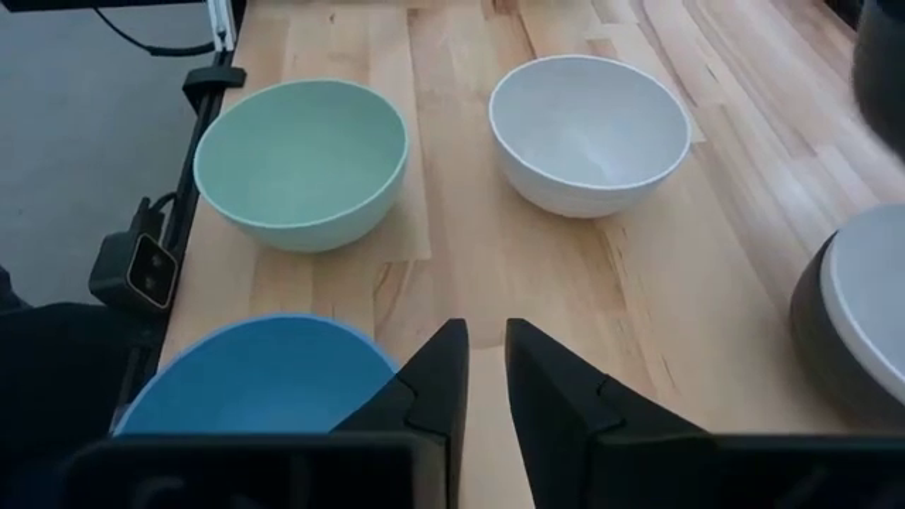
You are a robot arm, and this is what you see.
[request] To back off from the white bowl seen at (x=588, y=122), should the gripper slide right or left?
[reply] left
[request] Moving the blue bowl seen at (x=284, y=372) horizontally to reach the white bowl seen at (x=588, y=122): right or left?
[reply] right
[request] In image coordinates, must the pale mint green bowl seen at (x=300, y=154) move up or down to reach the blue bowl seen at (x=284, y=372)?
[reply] down
